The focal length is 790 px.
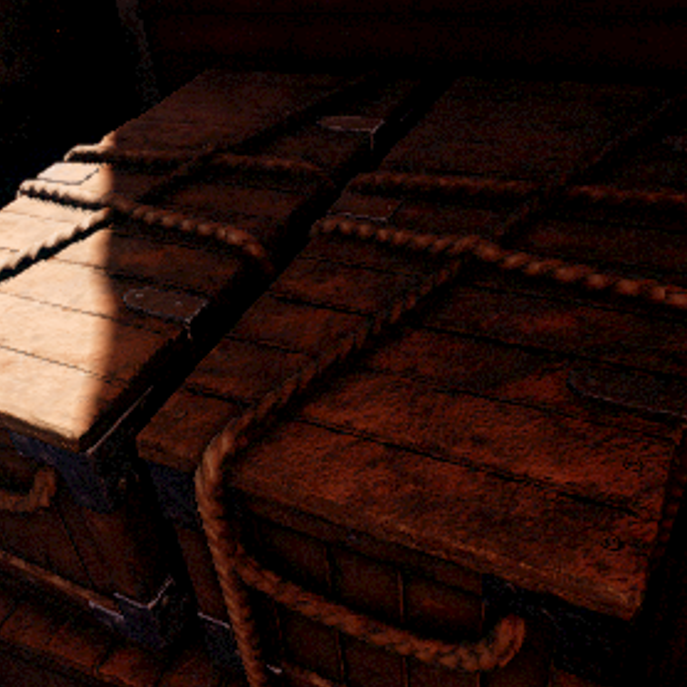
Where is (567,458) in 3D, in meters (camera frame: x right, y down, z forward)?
(0.39, 0.21, 1.46)

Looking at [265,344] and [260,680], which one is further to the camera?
[260,680]

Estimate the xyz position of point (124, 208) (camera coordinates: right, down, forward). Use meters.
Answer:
(-0.66, -0.40, 2.33)

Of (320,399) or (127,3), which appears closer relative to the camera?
(320,399)

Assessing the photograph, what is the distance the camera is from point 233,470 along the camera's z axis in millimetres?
1510

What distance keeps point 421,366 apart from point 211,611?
84cm

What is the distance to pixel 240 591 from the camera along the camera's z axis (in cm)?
172

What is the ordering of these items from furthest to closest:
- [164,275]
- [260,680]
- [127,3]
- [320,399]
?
1. [127,3]
2. [164,275]
3. [260,680]
4. [320,399]

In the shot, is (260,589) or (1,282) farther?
(1,282)

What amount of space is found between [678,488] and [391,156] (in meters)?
1.25

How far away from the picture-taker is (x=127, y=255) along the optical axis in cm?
219

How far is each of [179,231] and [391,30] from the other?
6.13 feet

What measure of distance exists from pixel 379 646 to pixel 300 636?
0.32m

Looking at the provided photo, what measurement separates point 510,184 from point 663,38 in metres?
1.45

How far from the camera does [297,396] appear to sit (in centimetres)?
161

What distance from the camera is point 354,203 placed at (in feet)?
7.51

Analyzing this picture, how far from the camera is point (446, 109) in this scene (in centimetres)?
279

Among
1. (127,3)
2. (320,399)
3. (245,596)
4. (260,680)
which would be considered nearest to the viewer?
(320,399)

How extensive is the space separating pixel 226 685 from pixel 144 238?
1272 mm

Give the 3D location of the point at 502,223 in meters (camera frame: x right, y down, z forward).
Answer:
(0.39, -0.30, 2.07)

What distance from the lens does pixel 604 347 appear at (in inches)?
67.6

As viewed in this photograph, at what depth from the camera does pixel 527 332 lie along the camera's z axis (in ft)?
5.83

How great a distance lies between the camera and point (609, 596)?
1.25m
